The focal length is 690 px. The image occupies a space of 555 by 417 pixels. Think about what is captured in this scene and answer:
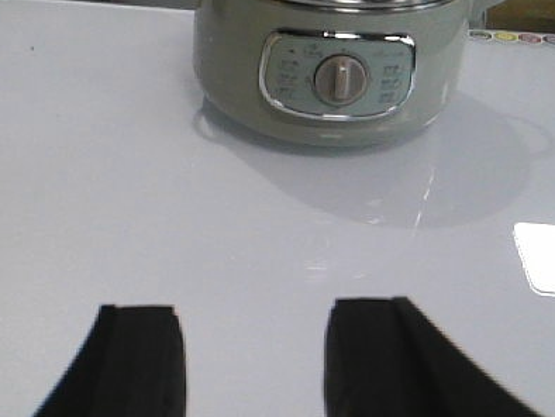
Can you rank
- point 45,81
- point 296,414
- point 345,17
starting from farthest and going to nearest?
1. point 45,81
2. point 345,17
3. point 296,414

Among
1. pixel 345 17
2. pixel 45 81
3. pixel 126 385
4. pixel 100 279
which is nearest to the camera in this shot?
pixel 126 385

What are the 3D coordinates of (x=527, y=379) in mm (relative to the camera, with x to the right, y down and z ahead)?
(147, 100, 428)

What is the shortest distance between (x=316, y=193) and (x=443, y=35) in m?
0.160

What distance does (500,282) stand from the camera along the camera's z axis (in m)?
0.492

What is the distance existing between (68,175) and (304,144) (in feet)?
0.644

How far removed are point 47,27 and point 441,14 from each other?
1.471 ft

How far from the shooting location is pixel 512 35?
2.721 ft

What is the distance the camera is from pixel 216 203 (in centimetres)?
53.9

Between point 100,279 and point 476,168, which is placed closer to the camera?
point 100,279

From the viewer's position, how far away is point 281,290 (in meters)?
0.467

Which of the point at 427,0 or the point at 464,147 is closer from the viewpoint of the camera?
the point at 427,0

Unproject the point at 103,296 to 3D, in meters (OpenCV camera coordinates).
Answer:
(-0.114, 0.057, 0.454)

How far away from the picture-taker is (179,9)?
0.911 metres

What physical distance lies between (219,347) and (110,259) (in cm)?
11.0

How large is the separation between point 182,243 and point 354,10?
0.212m

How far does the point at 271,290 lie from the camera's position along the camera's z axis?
18.36 inches

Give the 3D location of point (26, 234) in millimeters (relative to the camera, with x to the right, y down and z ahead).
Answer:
(-181, 19, 495)

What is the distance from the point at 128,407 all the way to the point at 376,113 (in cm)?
48.4

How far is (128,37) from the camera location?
0.755m

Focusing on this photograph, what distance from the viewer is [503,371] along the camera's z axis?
0.430 metres

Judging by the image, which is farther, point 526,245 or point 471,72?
point 471,72

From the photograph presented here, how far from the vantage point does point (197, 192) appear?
549 millimetres
